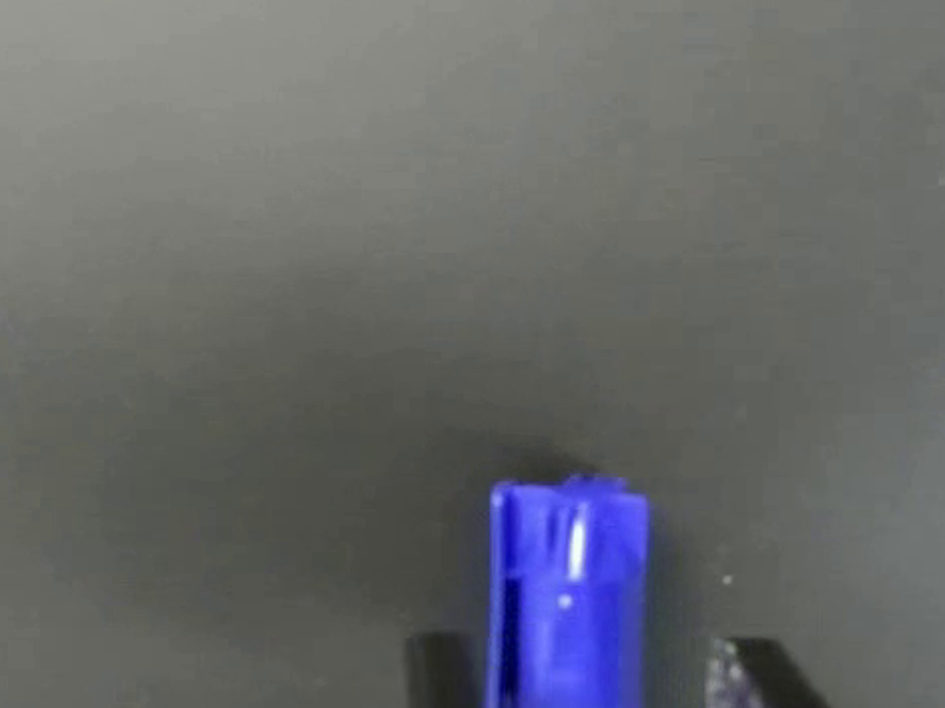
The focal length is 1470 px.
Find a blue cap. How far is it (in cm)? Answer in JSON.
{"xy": [564, 530], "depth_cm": 17.7}
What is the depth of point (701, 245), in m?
0.177
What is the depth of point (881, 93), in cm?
17.0
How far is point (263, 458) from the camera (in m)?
0.189
